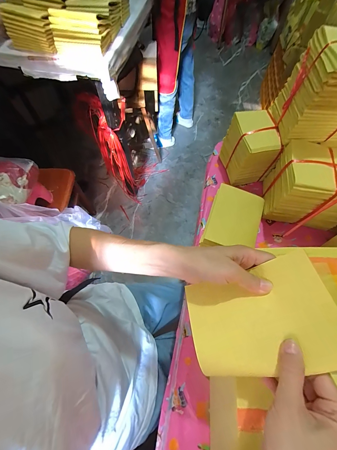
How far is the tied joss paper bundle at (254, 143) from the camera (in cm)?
54.4
